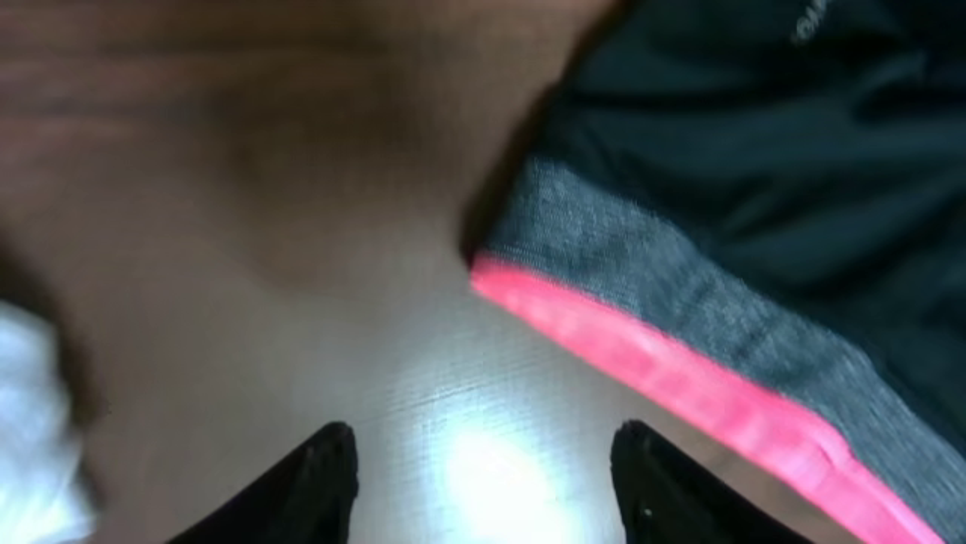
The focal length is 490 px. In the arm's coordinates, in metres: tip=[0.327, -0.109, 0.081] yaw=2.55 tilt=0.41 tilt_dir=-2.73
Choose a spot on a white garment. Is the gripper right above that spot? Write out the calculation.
White garment: at (46, 508)
Going straight down, the gripper lands at: (428, 335)
Gap right in the picture: about -0.119 m
Gap up in the picture: about -0.046 m
Picture right, in the arm's axes = (cos(yaw), sin(yaw)) = (cos(2.55), sin(2.55)) = (-0.830, 0.558)
Picture up, in the arm's axes = (-sin(yaw), cos(yaw)) = (-0.558, -0.830)
Move = gap right * picture right + gap up * picture up = -0.119 * (-0.830, 0.558) + (-0.046) * (-0.558, -0.830) = (0.124, -0.028) m
Goal = tip + move = (0.327, -0.109) + (0.124, -0.028) = (0.451, -0.137) m
Distance to move = sqrt(0.124^2 + (-0.028)^2) = 0.127 m
Lined up (within 0.02 m)? 0.127 >= 0.02, so no
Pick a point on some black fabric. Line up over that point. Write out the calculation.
Black fabric: at (776, 135)
Going straight down, the gripper lands at: (428, 335)
Gap right in the picture: about 0.136 m
Gap up in the picture: about 0.078 m
Picture right, in the arm's axes = (cos(yaw), sin(yaw)) = (cos(2.55), sin(2.55)) = (-0.830, 0.558)
Picture up, in the arm's axes = (-sin(yaw), cos(yaw)) = (-0.558, -0.830)
Move = gap right * picture right + gap up * picture up = 0.136 * (-0.830, 0.558) + 0.078 * (-0.558, -0.830) = (-0.156, 0.011) m
Goal = tip + move = (0.327, -0.109) + (-0.156, 0.011) = (0.171, -0.098) m
Distance to move = sqrt((-0.156)^2 + 0.011^2) = 0.156 m
Lined up already (within 0.02 m)? 0.156 >= 0.02, so no
